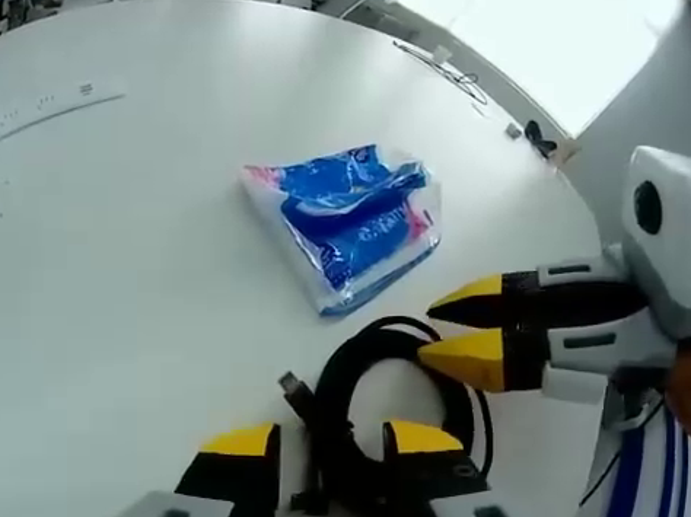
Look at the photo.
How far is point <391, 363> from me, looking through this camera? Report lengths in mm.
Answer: Approximately 165 mm.
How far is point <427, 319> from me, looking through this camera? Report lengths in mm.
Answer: Approximately 197 mm.
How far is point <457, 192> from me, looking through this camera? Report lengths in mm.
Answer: Approximately 331 mm.
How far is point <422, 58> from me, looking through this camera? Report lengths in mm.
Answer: Approximately 952 mm.
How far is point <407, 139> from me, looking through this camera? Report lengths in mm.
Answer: Approximately 356 mm.
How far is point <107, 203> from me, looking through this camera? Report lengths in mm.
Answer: Approximately 138 mm.
